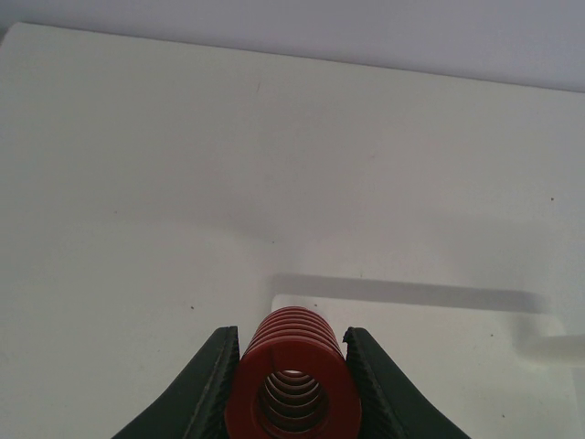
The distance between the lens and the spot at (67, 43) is 272 millimeters.
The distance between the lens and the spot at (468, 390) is 187 millimeters.
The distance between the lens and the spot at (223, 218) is 226 millimeters.
